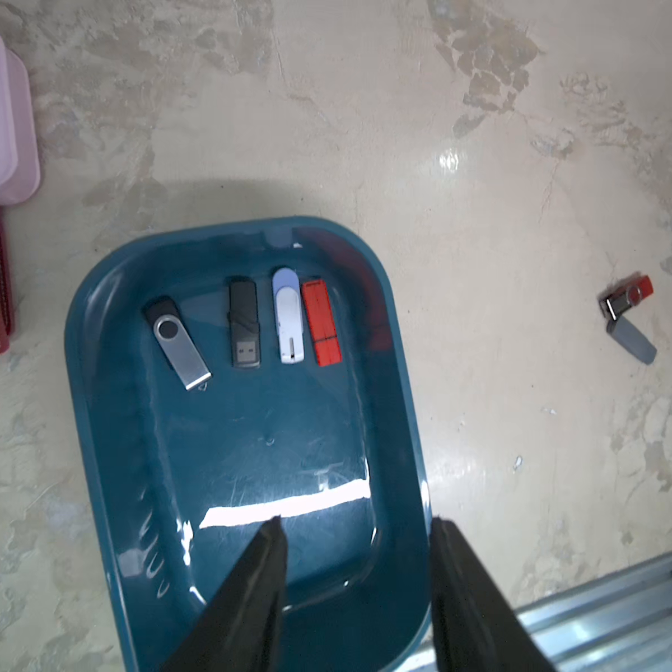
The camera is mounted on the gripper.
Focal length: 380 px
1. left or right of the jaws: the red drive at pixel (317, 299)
Left
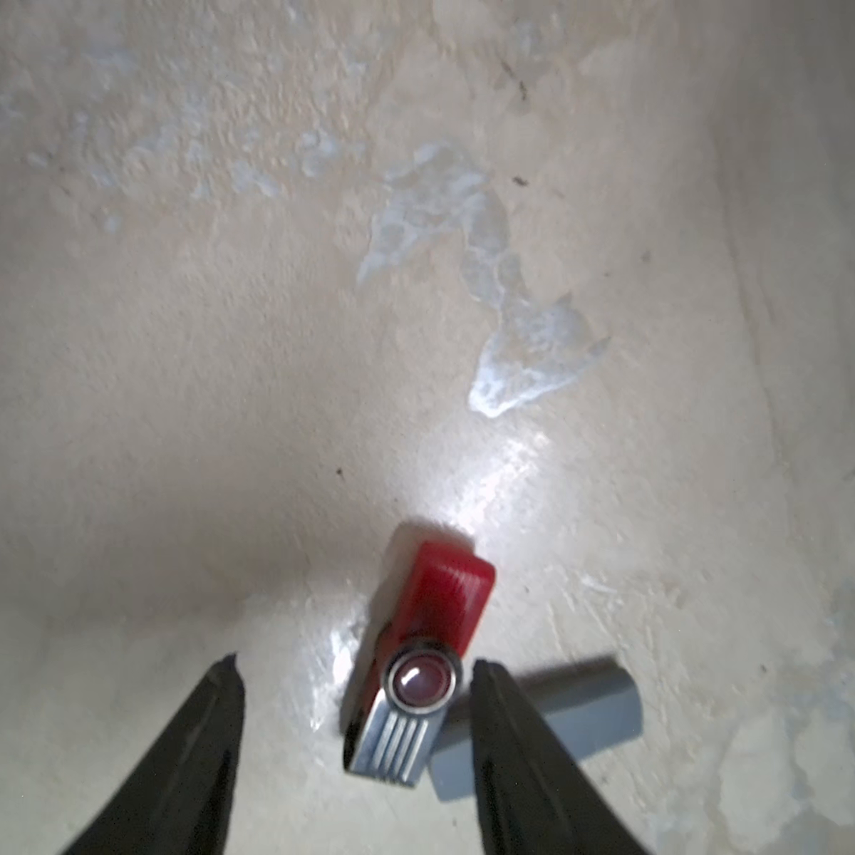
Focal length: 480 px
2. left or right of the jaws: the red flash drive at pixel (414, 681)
Right
